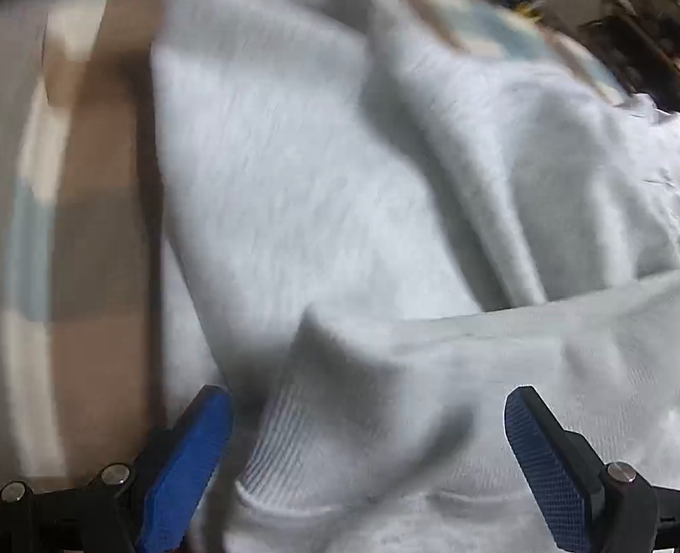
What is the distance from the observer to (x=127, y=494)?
63 mm

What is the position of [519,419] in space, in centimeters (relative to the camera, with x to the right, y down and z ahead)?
(4.8, 3.9, 9.4)

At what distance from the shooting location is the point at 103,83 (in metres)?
0.148

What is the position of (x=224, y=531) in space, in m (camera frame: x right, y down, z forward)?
(-0.036, 0.076, 0.097)

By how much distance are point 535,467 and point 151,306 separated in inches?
4.91

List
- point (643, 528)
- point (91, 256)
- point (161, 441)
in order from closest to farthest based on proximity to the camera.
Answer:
1. point (643, 528)
2. point (161, 441)
3. point (91, 256)

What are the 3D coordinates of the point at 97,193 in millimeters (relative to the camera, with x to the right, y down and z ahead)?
(-94, -32, 129)

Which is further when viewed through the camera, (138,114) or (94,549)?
(138,114)

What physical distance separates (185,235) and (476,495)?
0.134 m

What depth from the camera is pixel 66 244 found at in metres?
0.118

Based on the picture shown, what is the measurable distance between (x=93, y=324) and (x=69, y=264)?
0.025m

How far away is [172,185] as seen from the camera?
13.2 cm

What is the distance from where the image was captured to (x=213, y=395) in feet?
0.321

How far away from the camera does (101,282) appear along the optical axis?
0.389ft

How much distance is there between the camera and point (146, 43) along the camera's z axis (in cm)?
16.5

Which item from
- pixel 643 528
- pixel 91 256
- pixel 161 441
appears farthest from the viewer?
pixel 91 256

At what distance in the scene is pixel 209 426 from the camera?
92mm

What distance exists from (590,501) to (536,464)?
0.083 feet

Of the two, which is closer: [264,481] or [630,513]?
[630,513]

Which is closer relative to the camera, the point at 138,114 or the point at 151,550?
the point at 151,550

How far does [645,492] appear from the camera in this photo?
5.2 cm

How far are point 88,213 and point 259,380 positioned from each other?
0.089m

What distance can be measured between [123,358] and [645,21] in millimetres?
1711
